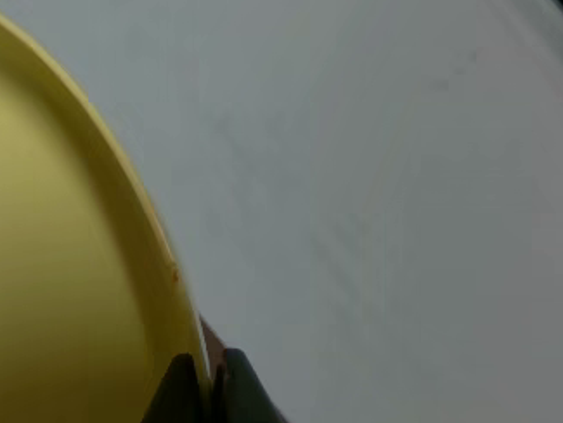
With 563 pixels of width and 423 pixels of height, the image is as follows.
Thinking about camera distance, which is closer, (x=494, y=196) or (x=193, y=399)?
(x=193, y=399)

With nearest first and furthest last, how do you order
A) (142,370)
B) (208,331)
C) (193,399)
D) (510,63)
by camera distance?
(193,399) < (142,370) < (510,63) < (208,331)

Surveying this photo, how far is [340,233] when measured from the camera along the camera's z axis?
45.8 centimetres

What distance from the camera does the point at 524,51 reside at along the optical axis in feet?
1.309

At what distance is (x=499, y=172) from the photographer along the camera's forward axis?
1.377 ft

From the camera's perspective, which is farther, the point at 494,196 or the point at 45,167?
the point at 494,196

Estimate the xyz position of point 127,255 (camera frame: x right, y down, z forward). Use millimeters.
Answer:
(-30, 9, 108)

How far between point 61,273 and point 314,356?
1.353 feet

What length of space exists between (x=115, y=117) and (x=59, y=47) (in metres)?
0.079

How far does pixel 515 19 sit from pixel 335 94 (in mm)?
126

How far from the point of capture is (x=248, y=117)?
0.445m

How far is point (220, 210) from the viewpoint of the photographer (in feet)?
1.566

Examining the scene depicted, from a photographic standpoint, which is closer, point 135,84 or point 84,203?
point 84,203

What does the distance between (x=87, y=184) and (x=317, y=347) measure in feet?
1.357

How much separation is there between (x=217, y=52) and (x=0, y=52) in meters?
0.341

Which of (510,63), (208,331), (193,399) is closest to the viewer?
(193,399)

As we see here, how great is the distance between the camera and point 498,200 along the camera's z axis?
0.425 m

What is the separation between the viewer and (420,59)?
40.9cm

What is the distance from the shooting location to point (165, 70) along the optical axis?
0.449 meters

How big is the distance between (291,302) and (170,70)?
22.0 centimetres

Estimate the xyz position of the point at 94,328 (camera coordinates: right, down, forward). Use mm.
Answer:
(-38, 24, 110)

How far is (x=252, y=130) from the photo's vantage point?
448mm

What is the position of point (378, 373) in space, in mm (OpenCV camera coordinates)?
(78, 135, 491)
